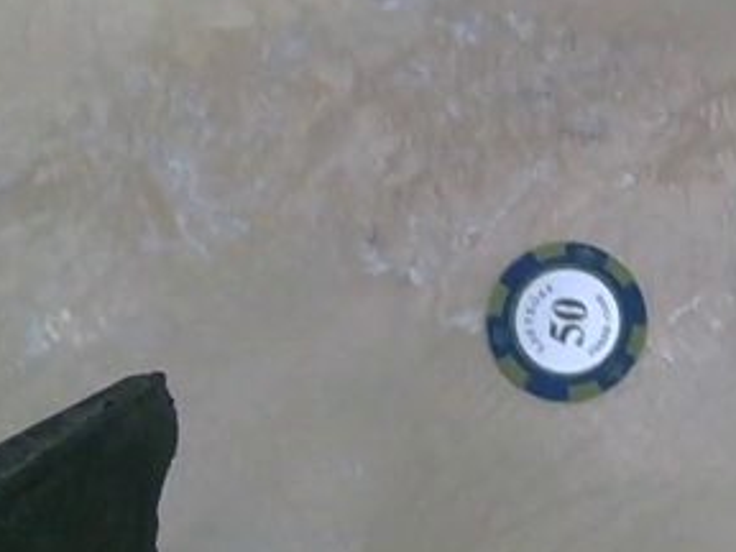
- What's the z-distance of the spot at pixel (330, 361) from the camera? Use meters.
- About 0.281 m.
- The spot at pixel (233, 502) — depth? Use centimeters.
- It's about 27.9 cm away.
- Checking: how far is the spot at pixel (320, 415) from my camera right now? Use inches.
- It's 11.0 in away.
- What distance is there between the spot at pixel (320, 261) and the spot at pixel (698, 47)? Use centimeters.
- Straight line: 11.4 cm.
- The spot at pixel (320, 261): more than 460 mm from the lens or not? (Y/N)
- N
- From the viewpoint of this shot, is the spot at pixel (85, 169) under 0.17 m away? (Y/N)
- N
